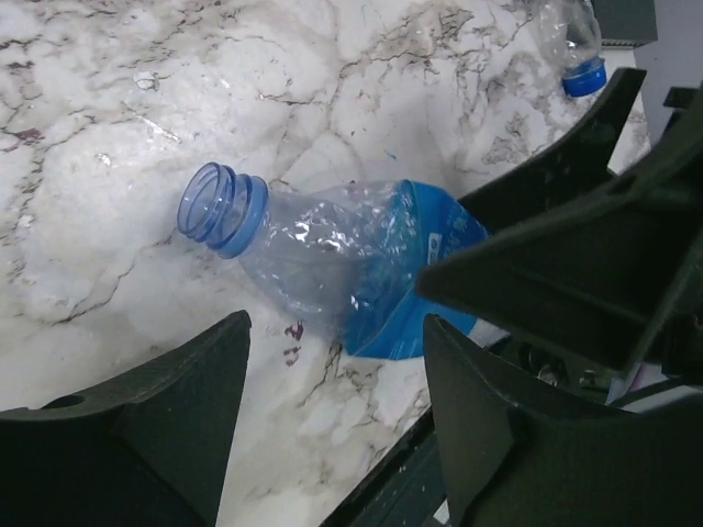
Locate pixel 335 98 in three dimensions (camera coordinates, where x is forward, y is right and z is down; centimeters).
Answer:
(22.1, -1.0, -8.8)

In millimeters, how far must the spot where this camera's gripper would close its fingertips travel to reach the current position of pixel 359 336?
68

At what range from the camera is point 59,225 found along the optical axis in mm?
147

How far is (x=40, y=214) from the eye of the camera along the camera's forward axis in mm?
144

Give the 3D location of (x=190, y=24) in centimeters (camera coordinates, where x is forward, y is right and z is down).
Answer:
(17.5, -6.8, -10.0)

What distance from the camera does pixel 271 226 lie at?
0.195 m

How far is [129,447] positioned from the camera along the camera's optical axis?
70 millimetres

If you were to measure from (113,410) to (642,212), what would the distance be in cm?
14.9

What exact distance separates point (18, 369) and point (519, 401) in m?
0.154

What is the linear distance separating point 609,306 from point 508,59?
0.248 m

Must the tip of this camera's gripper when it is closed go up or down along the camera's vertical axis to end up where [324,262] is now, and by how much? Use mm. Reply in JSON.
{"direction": "up", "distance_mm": 22}

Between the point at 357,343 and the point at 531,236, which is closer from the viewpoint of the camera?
the point at 531,236

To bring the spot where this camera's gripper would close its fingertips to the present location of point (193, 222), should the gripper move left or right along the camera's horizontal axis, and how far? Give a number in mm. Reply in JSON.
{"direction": "left", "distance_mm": 51}

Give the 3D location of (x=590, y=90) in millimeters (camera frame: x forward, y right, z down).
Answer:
(363, 201, -152)

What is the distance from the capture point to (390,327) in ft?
0.684

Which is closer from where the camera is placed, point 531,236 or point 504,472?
point 504,472

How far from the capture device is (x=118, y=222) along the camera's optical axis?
15.8cm

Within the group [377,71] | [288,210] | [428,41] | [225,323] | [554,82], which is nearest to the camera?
[225,323]

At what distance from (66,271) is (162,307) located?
1.37 inches

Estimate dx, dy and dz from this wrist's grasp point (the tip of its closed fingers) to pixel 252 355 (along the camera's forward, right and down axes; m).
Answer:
(0.042, -0.039, 0.020)

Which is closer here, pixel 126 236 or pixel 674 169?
pixel 674 169

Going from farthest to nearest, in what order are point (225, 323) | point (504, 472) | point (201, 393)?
point (225, 323) → point (201, 393) → point (504, 472)

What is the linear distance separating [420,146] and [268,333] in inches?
5.69

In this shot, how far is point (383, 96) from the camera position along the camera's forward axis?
0.794 feet

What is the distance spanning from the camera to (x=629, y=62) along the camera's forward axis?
1.549 feet

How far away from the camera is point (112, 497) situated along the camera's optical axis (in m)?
0.067

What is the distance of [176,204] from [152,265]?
0.085ft
